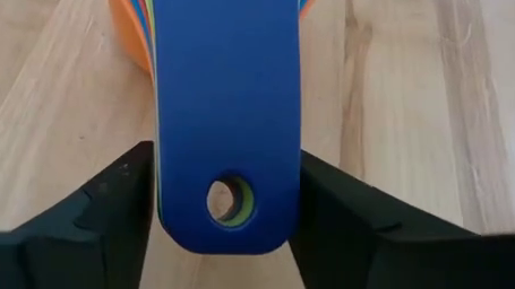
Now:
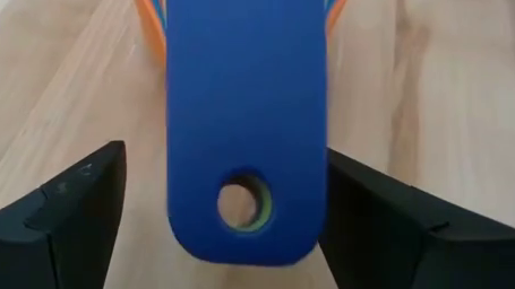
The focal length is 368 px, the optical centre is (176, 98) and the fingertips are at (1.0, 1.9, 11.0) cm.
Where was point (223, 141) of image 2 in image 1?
[215, 148]
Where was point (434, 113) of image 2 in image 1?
[376, 103]
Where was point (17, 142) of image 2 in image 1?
out of view
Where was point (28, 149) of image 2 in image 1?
[1, 146]
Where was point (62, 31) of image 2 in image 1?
[26, 22]
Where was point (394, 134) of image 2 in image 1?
[344, 123]
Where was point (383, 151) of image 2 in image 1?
[335, 138]
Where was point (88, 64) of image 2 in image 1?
[57, 58]
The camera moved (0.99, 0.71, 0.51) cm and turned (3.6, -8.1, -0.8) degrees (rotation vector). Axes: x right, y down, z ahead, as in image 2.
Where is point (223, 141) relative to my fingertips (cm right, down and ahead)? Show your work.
Match in image 1: (215, 148)
Lens distortion: small
Without the rotation = (215, 148) rotated by (-3.6, 8.1, 0.8) degrees = (269, 174)
Disparity in x = 269 - 223 = 46 px
Pixels from centre = 269 - 176 = 93 px
Depth = (focal length * move right - pixels from centre * move ahead) / disparity = (368 * 0.99 - 93 * 0.51) / 46 = (364.32 - 47.43) / 46 = 316.89 / 46 = 6.9 cm
Right of the camera = (x - centre x) * depth / focal length = (223 - 176) * 6.9 / 368 = 0.9 cm
Down from the camera = (y - centre y) * depth / focal length = (141 - 98) * 6.9 / 368 = 0.8 cm
From the fingertips = (right, down, depth) - fingertips = (0.9, 0.8, 6.9) - (1.0, 1.9, 11.0) = (-0.1, -1.1, -4.1) cm
Would the fingertips close on that exact spot? no
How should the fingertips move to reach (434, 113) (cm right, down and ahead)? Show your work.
Match in image 1: (376, 103)
Lens distortion: small
Without the rotation = (376, 103) rotated by (-3.6, 8.1, 0.8) degrees = (450, 131)
Disparity in y = 131 - 113 = 18 px
Pixels from centre = 131 - 98 = 33 px
Depth = (focal length * move down - pixels from centre * move ahead) / disparity = (368 * 0.71 - 33 * 0.51) / 18 = (261.28 - 16.83) / 18 = 244.45 / 18 = 13.6 cm
Right of the camera: about 9.7 cm
Down from the camera: about 0.6 cm
From the fingertips = (right, down, depth) - fingertips = (9.7, 0.6, 13.6) - (1.0, 1.9, 11.0) = (8.7, -1.3, 2.6) cm
Would the fingertips close on that exact spot? no
